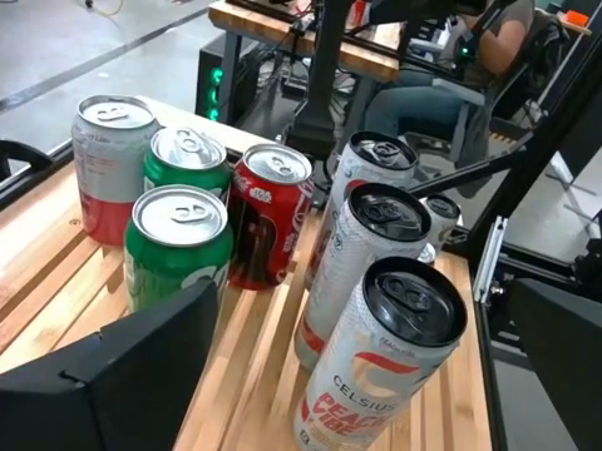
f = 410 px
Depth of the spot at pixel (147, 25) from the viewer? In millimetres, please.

3584 mm

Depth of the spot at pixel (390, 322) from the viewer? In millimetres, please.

181 mm

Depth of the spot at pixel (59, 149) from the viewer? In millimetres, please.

702 mm

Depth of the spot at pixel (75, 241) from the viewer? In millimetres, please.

377 mm

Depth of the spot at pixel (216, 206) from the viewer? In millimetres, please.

264 mm

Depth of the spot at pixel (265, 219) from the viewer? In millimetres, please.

315 mm

